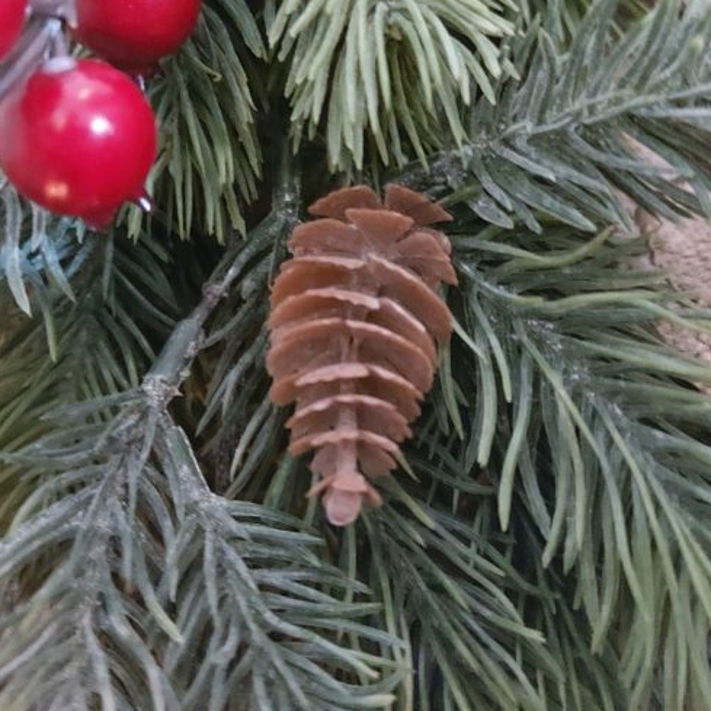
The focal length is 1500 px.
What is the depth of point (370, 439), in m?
0.151
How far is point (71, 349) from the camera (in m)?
0.196
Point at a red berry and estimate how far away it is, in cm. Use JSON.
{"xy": [77, 138], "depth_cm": 15.0}
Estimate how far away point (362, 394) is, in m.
0.154
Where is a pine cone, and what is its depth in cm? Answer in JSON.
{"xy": [359, 335], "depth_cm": 15.5}
